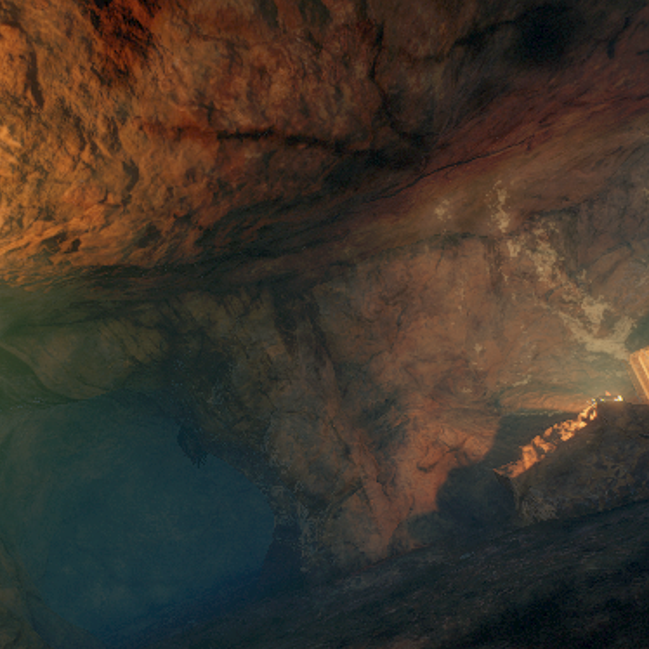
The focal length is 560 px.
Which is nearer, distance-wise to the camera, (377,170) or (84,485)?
(377,170)

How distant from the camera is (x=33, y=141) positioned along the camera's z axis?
445cm

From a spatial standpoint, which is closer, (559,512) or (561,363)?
(559,512)

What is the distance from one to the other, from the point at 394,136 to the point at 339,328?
218 inches

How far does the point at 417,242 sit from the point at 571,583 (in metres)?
6.83

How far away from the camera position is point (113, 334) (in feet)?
28.2

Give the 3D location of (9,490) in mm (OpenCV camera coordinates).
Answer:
(-6341, 3355, 10686)

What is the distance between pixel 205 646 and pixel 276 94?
761 centimetres

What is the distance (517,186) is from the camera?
983cm

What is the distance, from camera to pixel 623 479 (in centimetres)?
743

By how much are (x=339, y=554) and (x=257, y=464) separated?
368 cm

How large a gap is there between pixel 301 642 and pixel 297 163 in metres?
5.60

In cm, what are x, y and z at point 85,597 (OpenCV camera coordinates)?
(-690, 790, 1488)

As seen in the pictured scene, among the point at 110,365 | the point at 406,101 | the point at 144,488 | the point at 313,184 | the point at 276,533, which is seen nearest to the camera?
the point at 406,101

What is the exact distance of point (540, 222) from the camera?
11.1 meters

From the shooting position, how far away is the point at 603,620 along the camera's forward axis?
4117 millimetres

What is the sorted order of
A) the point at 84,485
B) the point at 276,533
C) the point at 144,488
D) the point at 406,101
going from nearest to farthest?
the point at 406,101, the point at 276,533, the point at 84,485, the point at 144,488

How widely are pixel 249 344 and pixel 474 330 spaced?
5.17 meters

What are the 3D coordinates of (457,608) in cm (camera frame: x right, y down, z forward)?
(135, 288, 526)

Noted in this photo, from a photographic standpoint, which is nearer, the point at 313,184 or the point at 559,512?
the point at 313,184

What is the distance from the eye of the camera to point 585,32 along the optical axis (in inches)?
241

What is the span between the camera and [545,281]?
1168 centimetres

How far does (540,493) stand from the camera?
8.11 m
